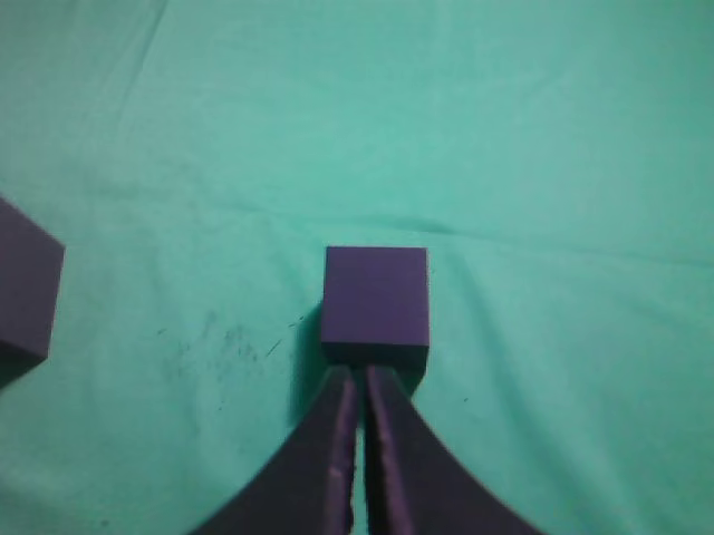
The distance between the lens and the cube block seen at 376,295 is 11 in.
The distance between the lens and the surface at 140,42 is 18 in.
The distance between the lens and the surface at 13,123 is 17 in.
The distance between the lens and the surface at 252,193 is 15 in.
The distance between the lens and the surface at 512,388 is 12 in.
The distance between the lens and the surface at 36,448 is 12 in.
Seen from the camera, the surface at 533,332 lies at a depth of 13 in.
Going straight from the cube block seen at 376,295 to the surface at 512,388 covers 4 in.
